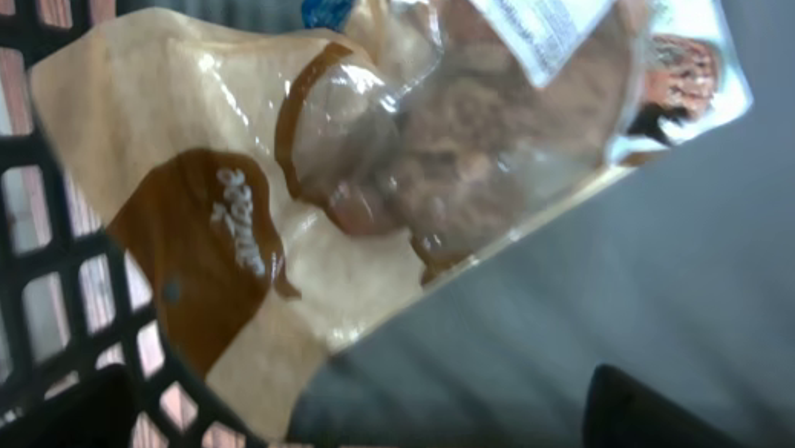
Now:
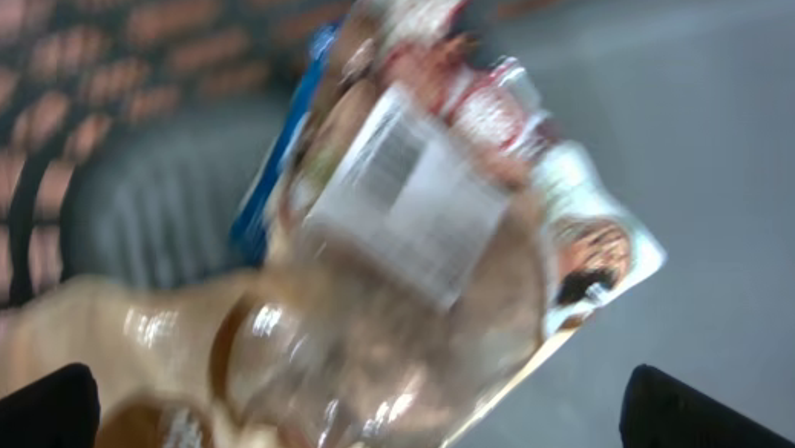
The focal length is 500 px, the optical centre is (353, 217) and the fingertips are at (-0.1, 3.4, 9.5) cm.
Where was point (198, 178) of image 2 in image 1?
out of view
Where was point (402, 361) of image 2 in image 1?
[466, 155]
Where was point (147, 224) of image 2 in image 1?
out of view
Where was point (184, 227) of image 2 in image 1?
[246, 4]
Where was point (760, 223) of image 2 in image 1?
out of view
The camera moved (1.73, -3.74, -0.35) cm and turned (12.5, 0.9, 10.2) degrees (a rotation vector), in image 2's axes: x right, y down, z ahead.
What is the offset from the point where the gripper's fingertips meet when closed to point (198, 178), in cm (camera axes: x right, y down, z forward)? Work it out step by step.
Match in image 1: out of view, so can't triangulate
Depth ≈ 22.9 cm
Right of the camera = (x − centre x) × depth ÷ focal length = (198 − 353) × 22.9 ÷ 500 = -7.1 cm
Down from the camera = (y − centre y) × depth ÷ focal length = (178 − 217) × 22.9 ÷ 500 = -1.8 cm
Offset = (right, down, depth) − fingertips = (-7.1, -1.8, 22.9) − (-0.1, 3.4, 9.5) = (-7.0, -5.2, 13.4) cm
Between the fingers? no
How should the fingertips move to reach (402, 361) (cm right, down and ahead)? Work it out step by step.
Match in image 1: (466, 155)
Lens distortion: small
With the camera's turn undone = (466, 155) rotated by (-12.5, -0.9, -10.2) degrees = (454, 246)
Disparity in y = 246 − 361 = -115 px
Pixels from centre = 246 − 217 = 29 px
Depth = (focal length × move down − pixels from centre × move ahead) ÷ disparity = (500 × (-3.74) − 29 × (-0.35)) ÷ (-115) = (-1870 − (-10.15)) ÷ (-115) = -1859.85 ÷ (-115) = 16.2 cm
Right of the camera = (x − centre x) × depth ÷ focal length = (402 − 353) × 16.2 ÷ 500 = 1.6 cm
Down from the camera = (y − centre y) × depth ÷ focal length = (361 − 217) × 16.2 ÷ 500 = 4.7 cm
Offset = (right, down, depth) − fingertips = (1.6, 4.7, 16.2) − (-0.1, 3.4, 9.5) = (1.7, 1.3, 6.7) cm
Between the fingers? no
